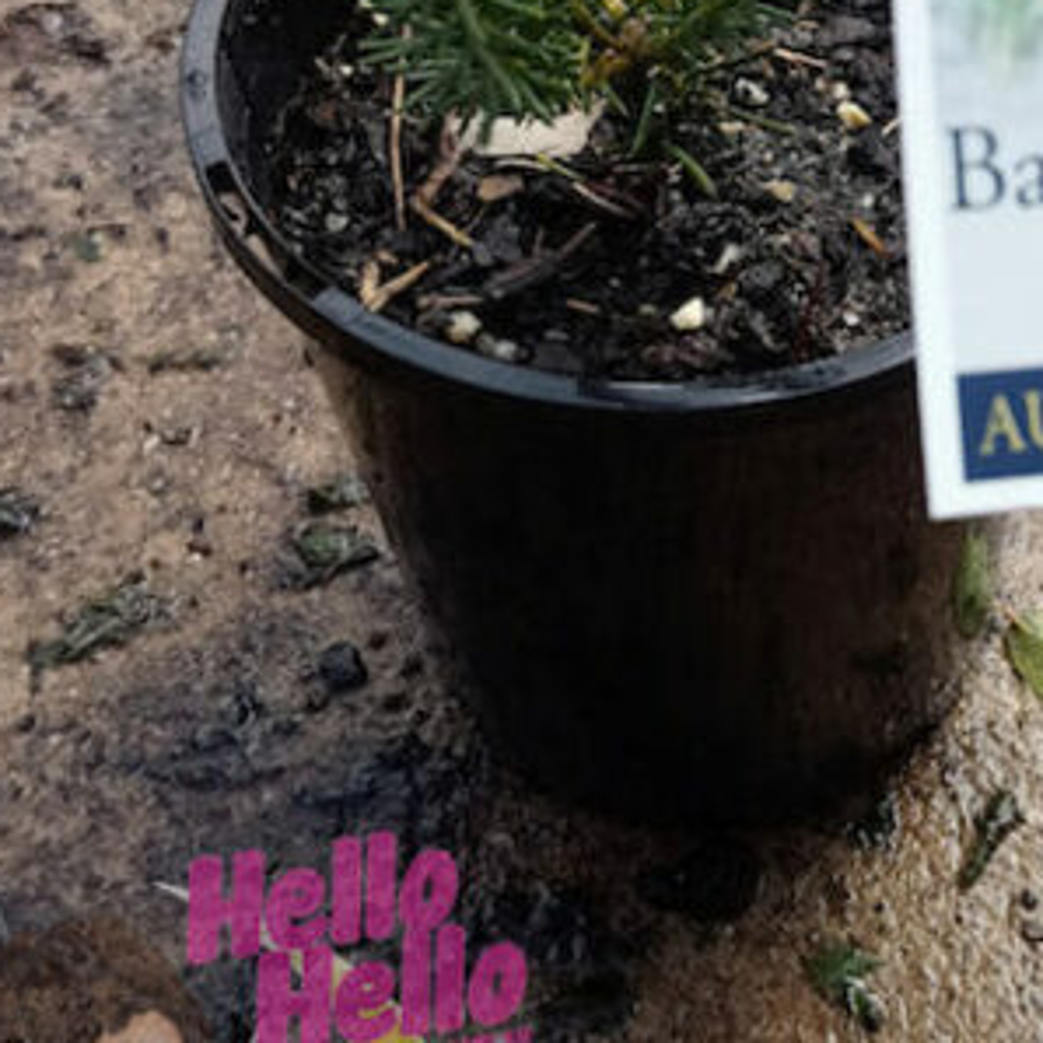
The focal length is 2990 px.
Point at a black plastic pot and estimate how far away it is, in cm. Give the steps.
Pixel: (603, 498)
Endpoints: (194, 15), (876, 782)
Apparent size = sqrt((876 - 194)^2 + (782 - 15)^2) = 1026 px
Real size: about 13.4 cm
Depth = focal length * real size / apparent size = 2990 * 13.4 / 1026 = 39.1 cm
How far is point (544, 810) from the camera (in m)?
0.433
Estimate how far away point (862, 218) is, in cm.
40.1
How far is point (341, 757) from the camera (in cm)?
43.9
